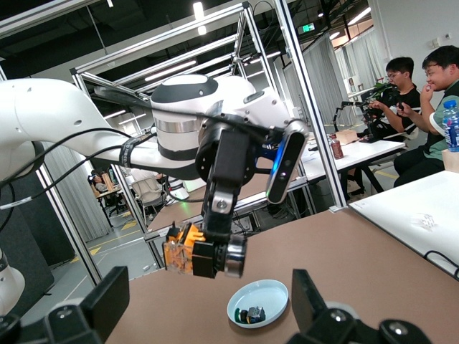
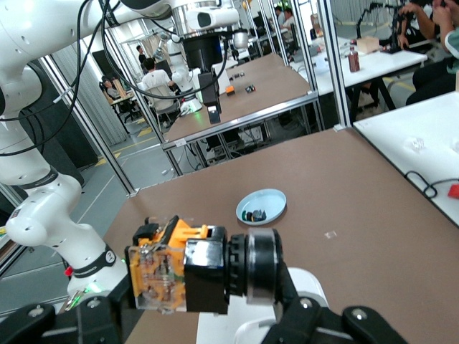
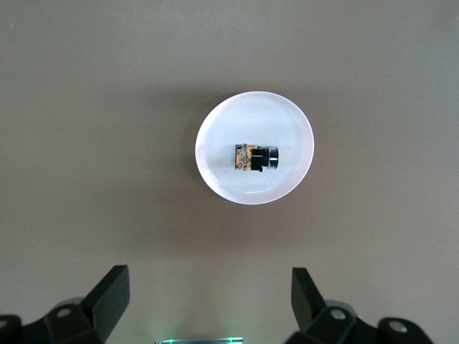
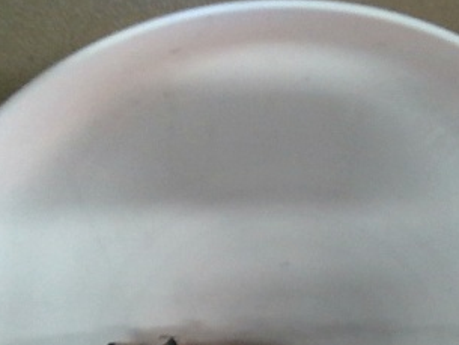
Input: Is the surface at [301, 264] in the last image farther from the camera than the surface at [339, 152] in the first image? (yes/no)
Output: no
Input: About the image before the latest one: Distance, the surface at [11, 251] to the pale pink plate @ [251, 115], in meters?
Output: ~0.481 m
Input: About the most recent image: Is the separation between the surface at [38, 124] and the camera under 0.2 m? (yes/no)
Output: yes
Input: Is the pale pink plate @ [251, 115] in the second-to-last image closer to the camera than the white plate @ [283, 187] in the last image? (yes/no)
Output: no
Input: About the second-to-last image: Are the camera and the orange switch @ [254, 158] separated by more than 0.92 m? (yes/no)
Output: no
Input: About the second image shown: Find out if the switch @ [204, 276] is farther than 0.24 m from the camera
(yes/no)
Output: no
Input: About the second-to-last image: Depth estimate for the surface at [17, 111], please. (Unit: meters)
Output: ~0.400 m
